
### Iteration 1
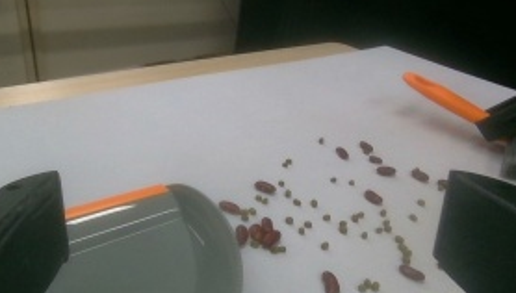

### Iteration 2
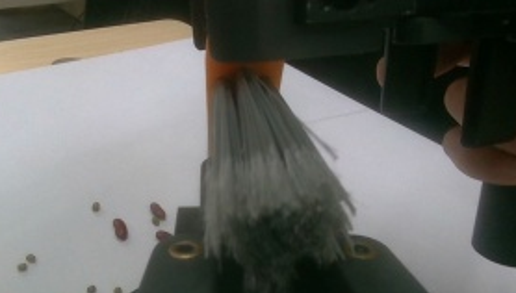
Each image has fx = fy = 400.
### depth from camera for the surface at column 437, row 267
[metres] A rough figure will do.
about 0.32 meters

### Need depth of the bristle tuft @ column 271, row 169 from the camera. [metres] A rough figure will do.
about 0.07 meters

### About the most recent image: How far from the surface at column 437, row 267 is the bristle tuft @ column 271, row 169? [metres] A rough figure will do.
about 0.30 meters

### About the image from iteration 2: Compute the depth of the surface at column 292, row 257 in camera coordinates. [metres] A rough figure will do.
about 0.07 meters

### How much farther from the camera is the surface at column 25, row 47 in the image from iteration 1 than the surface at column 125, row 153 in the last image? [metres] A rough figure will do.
0.97 meters

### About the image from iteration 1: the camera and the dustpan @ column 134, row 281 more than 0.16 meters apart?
yes

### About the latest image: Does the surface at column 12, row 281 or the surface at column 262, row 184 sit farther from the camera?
the surface at column 12, row 281

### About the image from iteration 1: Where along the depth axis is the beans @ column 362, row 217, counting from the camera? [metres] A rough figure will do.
about 0.29 meters

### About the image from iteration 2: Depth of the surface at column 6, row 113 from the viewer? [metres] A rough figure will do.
about 0.30 meters

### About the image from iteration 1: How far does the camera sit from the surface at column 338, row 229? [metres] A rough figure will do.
about 0.28 meters

